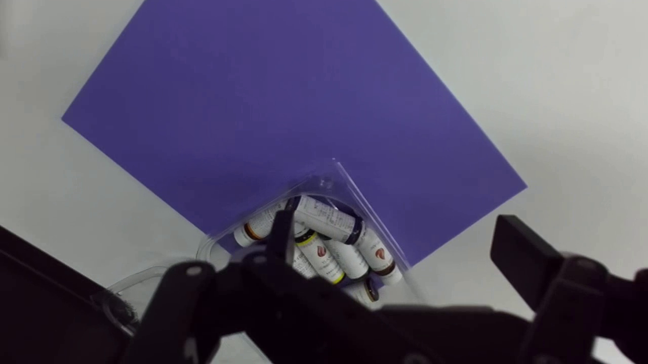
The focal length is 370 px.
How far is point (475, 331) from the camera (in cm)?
8.9
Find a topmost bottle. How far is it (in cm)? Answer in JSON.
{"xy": [326, 217], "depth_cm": 30.1}
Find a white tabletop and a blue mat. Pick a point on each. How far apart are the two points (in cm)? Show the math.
White tabletop: at (571, 101), depth ≈ 29.5 cm
Blue mat: at (303, 90), depth ≈ 30.1 cm
Offset across the image ≈ 21.4 cm
Depth offset = 30.1 - 29.5 = 0.6 cm
Straight-line distance = √(offset across the image² + depth offset²) = √(21.4² + 0.6²) = 21.4 cm
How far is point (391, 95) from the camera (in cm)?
30.0
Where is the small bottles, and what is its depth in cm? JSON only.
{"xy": [322, 257], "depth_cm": 34.6}
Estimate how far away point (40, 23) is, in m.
0.29
